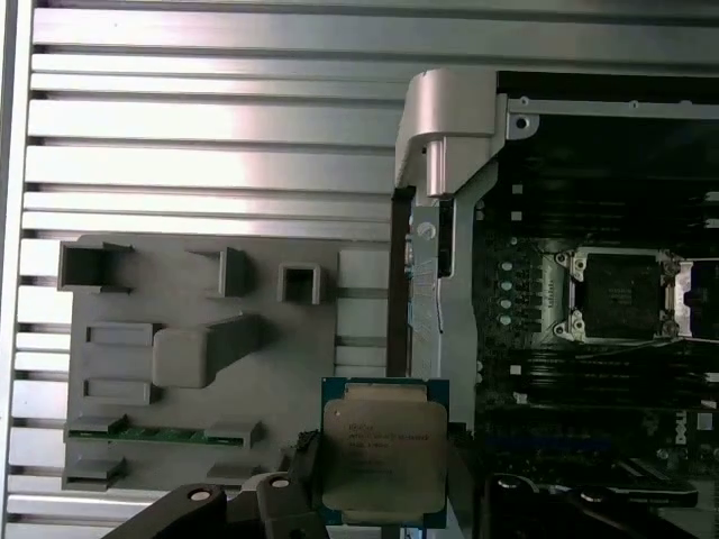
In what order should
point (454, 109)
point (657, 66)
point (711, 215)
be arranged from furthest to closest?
point (657, 66), point (711, 215), point (454, 109)

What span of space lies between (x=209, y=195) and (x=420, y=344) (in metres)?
0.221

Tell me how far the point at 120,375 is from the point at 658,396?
0.425m

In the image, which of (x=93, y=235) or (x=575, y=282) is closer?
(x=575, y=282)

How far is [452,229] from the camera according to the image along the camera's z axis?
0.216 meters

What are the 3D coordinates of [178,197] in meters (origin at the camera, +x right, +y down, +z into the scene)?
(-0.151, -0.065, 0.374)

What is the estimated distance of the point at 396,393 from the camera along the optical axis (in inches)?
6.14

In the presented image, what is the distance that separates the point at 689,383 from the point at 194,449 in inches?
15.42

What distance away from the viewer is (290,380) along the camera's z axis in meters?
0.362

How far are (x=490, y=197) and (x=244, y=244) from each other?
20.1 centimetres

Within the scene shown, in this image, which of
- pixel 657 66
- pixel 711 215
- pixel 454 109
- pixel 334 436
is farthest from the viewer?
pixel 657 66

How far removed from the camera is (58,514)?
368 mm

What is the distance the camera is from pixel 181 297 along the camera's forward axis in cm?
36.5

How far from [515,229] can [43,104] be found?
408mm

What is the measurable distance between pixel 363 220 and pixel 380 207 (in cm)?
1.8

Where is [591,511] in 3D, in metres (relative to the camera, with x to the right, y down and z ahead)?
(0.054, 0.054, 0.101)

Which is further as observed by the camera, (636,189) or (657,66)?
(657,66)

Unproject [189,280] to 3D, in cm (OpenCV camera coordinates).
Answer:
(-13.8, 0.5, 36.6)

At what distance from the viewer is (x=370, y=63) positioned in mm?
372

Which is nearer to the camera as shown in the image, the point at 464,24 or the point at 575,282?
the point at 575,282

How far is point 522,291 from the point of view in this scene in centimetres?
34.5

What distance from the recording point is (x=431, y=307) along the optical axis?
223 mm

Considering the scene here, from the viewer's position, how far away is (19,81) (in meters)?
0.378
